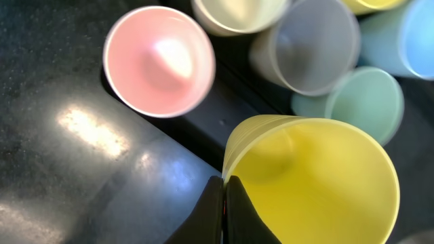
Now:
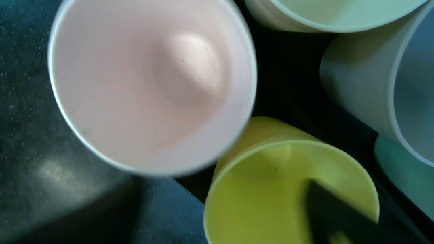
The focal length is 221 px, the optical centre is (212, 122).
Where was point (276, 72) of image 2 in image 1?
[219, 64]
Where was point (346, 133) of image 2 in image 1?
[270, 100]
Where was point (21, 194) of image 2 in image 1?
[35, 179]
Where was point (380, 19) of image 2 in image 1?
[257, 27]
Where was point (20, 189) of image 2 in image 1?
[33, 175]
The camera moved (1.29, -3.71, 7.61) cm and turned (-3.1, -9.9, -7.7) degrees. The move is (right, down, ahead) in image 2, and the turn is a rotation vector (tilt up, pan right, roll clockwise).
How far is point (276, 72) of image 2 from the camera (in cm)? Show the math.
Match in image 1: (219, 64)
Lens distortion: small
Without the rotation = (219, 64) rotated by (3.1, 9.9, 7.7) degrees = (267, 54)
Disparity in y = 54 - 72 = -18 px
Pixels from centre = 54 - 122 = -68 px
Depth = (focal length · move down - pixels from centre · move ahead) / disparity = (221 · (-3.71) - (-68) · 7.61) / (-18) = (-819.91 - (-517.48)) / (-18) = -302.43 / (-18) = 16.8 cm
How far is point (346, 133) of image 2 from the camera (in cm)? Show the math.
Match in image 1: (270, 100)
Lens distortion: small
Without the rotation = (270, 100) rotated by (3.1, 9.9, 7.7) degrees = (317, 97)
Disparity in y = 97 - 133 = -36 px
Pixels from centre = 97 - 122 = -25 px
Depth = (focal length · move down - pixels from centre · move ahead) / disparity = (221 · (-3.71) - (-25) · 7.61) / (-36) = (-819.91 - (-190.25)) / (-36) = -629.66 / (-36) = 17.5 cm
